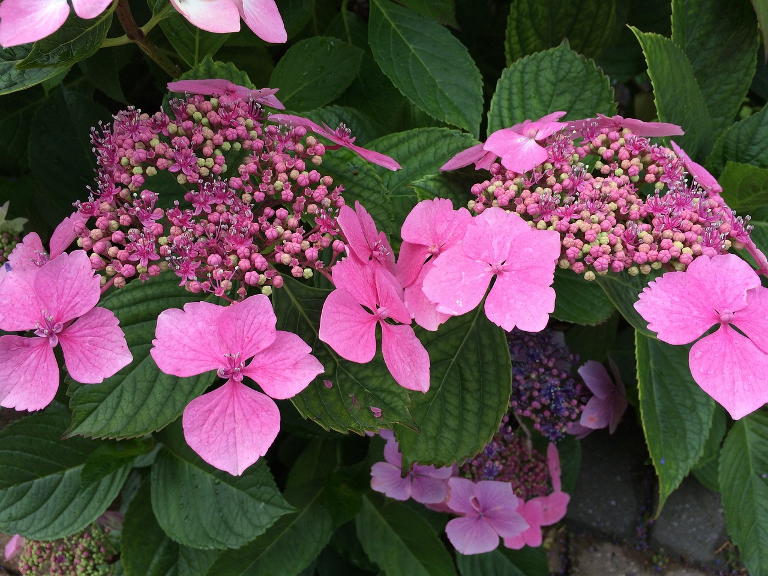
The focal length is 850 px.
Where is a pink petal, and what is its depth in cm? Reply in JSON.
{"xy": [231, 426], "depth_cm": 20.8}
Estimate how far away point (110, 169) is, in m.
0.237
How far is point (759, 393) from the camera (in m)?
0.210
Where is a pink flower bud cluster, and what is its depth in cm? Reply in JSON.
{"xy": [617, 203], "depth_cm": 23.3}
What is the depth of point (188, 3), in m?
0.203
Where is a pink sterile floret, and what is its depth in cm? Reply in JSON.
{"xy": [227, 354], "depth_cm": 21.0}
